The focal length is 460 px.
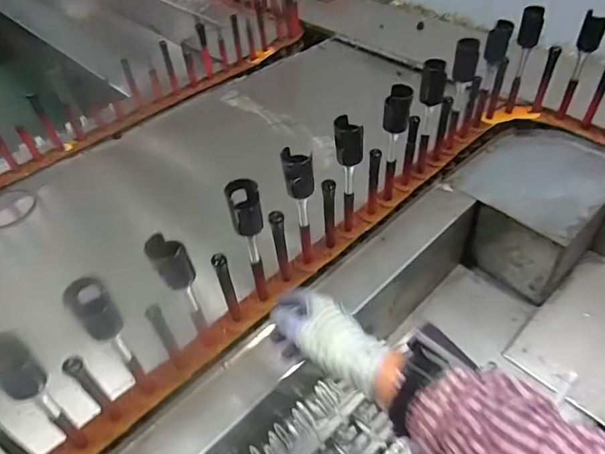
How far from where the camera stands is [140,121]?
1083 mm

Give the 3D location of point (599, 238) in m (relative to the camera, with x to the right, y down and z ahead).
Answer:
(0.615, 0.024, 0.951)

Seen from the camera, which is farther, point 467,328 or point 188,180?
point 188,180

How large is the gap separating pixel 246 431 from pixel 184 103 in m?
0.77

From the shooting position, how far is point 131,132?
42.49 inches

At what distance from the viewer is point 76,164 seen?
3.409 ft

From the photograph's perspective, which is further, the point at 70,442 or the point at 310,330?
the point at 70,442

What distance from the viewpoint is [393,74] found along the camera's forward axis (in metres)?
1.23

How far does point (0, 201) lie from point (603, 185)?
1.21 m

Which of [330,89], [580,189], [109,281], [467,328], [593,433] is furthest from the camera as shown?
[330,89]

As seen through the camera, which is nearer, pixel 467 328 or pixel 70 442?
pixel 70 442

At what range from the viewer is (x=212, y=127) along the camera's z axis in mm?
1109

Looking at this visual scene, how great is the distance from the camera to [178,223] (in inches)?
45.05

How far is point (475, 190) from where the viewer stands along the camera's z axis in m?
0.89

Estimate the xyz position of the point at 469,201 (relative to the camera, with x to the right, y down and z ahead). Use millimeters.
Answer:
(315, -48, 869)

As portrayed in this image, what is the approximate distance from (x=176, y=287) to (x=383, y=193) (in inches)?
17.22

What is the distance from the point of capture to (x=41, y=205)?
100.5 cm

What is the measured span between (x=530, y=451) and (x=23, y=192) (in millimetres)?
1033

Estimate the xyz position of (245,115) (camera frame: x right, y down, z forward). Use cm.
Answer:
(-13.7, -26.8, 109.7)

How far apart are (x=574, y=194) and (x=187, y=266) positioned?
0.72 m

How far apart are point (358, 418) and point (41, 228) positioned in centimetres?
79.1

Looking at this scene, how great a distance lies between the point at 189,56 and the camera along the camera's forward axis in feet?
3.75

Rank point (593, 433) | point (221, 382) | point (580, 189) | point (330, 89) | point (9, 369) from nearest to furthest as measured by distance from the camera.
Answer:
1. point (593, 433)
2. point (9, 369)
3. point (221, 382)
4. point (580, 189)
5. point (330, 89)
